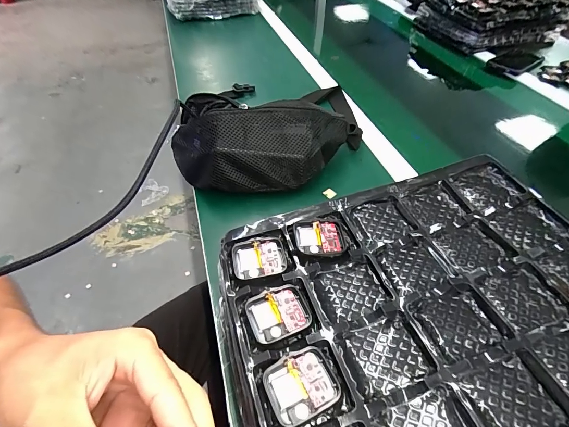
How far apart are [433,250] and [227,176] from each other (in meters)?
0.280

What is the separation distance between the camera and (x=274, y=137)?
0.431 meters

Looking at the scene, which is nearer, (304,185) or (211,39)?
(304,185)

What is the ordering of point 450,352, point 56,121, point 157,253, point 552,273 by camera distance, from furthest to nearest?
1. point 56,121
2. point 157,253
3. point 552,273
4. point 450,352

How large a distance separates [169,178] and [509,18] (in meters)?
1.320

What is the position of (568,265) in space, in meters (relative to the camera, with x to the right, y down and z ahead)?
(0.223, 0.041, 0.245)

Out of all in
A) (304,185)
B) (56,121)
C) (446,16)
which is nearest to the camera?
(304,185)

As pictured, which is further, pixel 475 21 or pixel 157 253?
pixel 157 253

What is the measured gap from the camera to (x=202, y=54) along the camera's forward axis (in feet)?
2.730

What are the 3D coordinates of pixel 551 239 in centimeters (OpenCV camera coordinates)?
(22.5, 2.2, 26.3)

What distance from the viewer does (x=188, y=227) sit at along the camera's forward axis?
4.357 feet

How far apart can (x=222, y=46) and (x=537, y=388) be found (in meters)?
0.949

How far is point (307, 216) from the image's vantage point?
0.279 meters

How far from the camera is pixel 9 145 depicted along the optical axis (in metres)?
1.669

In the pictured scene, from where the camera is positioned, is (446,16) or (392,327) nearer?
(392,327)

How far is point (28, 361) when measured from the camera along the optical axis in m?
0.181

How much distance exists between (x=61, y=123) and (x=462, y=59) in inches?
80.70

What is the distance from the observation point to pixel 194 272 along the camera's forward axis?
3.929 feet

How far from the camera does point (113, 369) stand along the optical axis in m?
0.180

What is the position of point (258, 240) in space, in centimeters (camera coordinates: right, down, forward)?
(-2.3, 2.3, 26.8)

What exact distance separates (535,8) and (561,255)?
2.776ft

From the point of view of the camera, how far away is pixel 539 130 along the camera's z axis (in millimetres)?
1633

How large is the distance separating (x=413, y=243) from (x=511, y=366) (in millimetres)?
104
